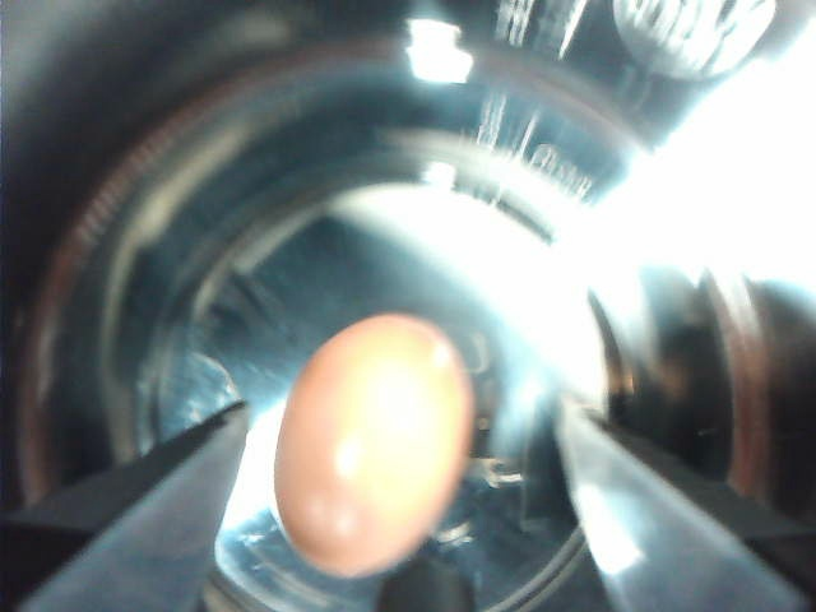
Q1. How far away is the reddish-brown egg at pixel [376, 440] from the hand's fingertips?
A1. approx. 1.8 centimetres

